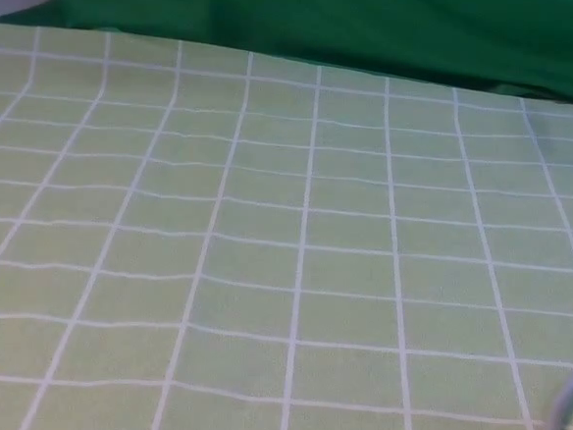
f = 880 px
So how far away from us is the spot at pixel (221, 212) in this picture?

From the lens, the spot at pixel (221, 212) is about 18.7 inches away.

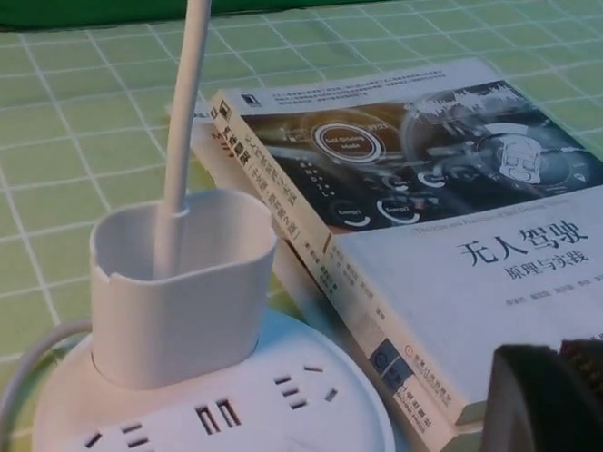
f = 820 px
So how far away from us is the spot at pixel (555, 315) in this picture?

From the lens, the spot at pixel (555, 315) is about 14.3 inches away.

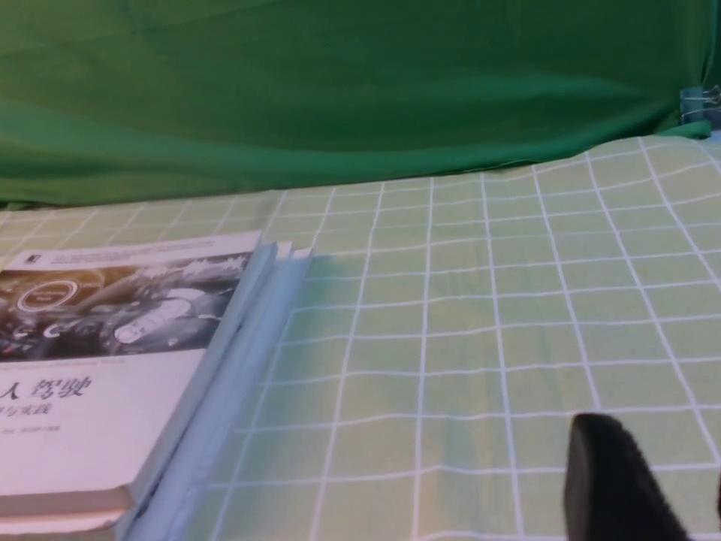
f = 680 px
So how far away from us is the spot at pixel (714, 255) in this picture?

From the lens, the spot at pixel (714, 255) is about 15.7 inches away.

